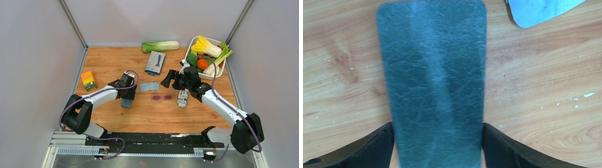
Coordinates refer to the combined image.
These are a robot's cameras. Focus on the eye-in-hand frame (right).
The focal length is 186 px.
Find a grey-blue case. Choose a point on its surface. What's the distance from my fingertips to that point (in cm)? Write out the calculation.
Where the fingertips would meet: pixel (437, 126), depth ~ 14.9 cm
Grey-blue case: pixel (436, 99), depth ~ 12.3 cm
Forward = object depth - fingertip depth = 12.3 - 14.9 = -2.6 cm
Right of the fingertips ~ 0.0 cm
Down from the fingertips ~ -2.1 cm
Total distance = sqrt(forward**2 + right**2 + down**2) = sqrt((-2.6)**2 + 0.0**2 + (-2.1)**2) = 3.3 cm
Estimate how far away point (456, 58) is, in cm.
11.4
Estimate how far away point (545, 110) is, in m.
0.17
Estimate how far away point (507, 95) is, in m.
0.16
